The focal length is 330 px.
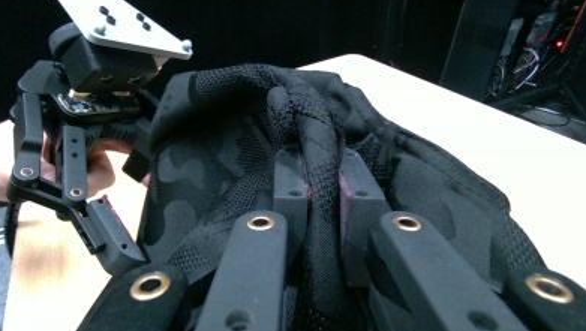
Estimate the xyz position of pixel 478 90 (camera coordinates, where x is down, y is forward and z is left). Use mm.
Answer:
(-342, 1484, -847)

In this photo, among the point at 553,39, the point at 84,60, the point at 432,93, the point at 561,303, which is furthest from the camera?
the point at 553,39

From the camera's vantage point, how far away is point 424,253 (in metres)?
0.06

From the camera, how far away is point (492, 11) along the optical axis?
1.33 meters

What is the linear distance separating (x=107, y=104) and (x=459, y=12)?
1.62m

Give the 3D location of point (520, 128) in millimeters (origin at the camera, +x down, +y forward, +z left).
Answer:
(-51, 444, -310)

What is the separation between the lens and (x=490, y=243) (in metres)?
0.09

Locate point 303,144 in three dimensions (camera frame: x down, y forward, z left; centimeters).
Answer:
(-0.6, 9.5, -0.3)

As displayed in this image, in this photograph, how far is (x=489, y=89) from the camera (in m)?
1.51

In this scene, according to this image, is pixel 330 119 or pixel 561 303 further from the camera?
pixel 330 119

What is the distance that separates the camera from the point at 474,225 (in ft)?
0.30

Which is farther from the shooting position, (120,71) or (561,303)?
(120,71)

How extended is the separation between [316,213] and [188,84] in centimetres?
7.2

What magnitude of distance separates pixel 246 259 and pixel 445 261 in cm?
3.7

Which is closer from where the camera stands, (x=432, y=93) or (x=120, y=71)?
(x=120, y=71)

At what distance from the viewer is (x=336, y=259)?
0.266ft

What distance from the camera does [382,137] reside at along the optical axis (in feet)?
0.41

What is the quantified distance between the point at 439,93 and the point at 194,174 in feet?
1.68

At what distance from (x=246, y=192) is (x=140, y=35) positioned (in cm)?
13.4

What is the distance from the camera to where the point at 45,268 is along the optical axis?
293 millimetres

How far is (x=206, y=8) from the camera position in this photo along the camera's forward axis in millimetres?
904

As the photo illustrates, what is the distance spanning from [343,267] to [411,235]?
2.1cm

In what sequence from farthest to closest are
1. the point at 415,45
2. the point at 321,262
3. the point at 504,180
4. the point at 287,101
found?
the point at 415,45
the point at 504,180
the point at 287,101
the point at 321,262
